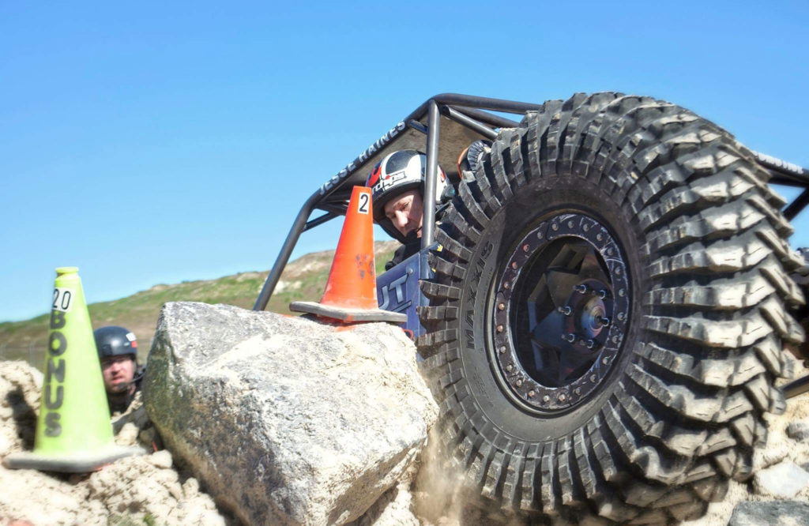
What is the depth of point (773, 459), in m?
2.89
